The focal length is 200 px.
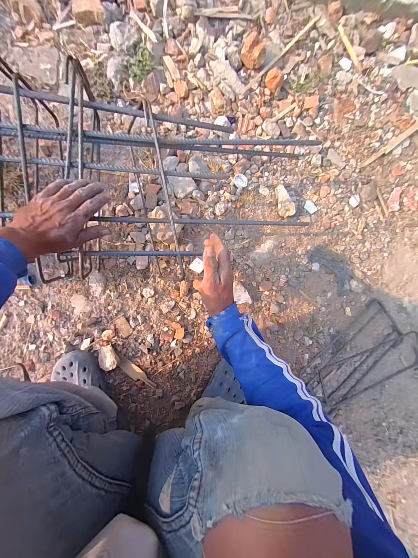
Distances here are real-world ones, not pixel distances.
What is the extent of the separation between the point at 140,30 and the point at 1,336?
86.3cm

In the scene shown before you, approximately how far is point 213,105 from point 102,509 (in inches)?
33.04

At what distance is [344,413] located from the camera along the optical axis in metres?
0.601

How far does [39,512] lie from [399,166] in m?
1.054

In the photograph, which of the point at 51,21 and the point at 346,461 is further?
the point at 51,21

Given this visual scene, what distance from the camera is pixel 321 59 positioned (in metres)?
0.586

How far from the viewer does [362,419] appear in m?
0.607

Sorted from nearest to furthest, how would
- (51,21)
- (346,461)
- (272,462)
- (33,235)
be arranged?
(272,462) < (346,461) < (33,235) < (51,21)

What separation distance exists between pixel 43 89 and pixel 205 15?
47.8 cm

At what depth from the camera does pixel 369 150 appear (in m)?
0.622

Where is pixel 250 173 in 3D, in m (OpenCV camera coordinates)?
(0.123, -0.308, 0.578)

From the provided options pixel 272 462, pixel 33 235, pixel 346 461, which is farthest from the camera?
pixel 33 235

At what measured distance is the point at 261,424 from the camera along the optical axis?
190 millimetres

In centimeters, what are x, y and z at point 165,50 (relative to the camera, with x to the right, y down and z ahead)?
(-11.9, -62.3, 53.9)

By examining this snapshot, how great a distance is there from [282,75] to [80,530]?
37.97 inches

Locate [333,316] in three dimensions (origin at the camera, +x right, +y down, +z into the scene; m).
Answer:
(0.387, 0.116, 0.613)

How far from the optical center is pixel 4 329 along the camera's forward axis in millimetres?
487

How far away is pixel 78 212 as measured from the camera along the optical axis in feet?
1.070

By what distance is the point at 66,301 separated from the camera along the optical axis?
50.0 centimetres

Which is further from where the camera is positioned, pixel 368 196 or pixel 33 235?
pixel 368 196

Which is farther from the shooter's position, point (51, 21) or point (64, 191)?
point (51, 21)

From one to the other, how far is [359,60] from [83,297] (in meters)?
1.060

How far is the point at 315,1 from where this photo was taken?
1.873 ft
